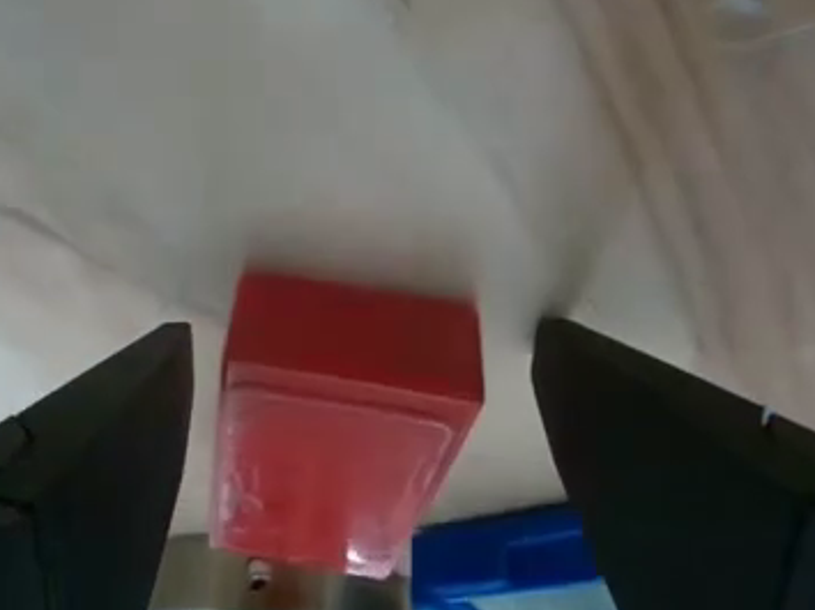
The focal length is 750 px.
1. Where is the small red block at <348, 406> left-right relative to the gripper fingers, and how far? Answer in a sentence.
To be in line with the small red block at <348, 406>, the fingertips should slide 0.4cm left.
